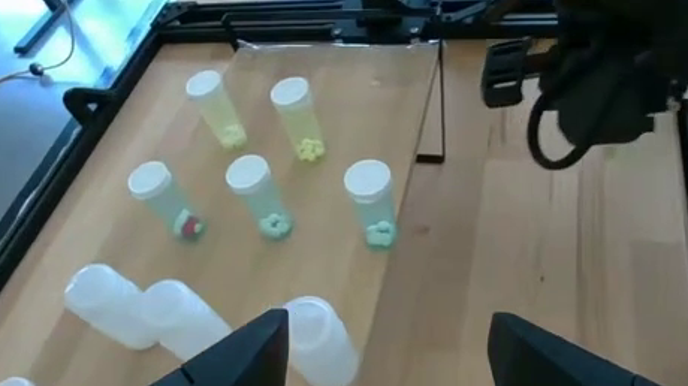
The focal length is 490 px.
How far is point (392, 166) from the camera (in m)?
0.354
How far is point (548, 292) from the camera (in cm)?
43.5
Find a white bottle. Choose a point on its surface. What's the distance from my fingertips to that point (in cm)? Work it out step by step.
Where the fingertips would meet: at (392, 337), depth ≈ 11.0 cm
White bottle: at (100, 295), depth ≈ 26.9 cm
Forward = object depth − fingertip depth = 26.9 − 11.0 = 15.9 cm
Right of the fingertips ≈ -14.8 cm
Down from the fingertips ≈ 0.5 cm
Distance = √(forward² + right² + down²) = √(15.9² + (-14.8)² + 0.5²) = 21.7 cm
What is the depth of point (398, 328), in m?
0.442
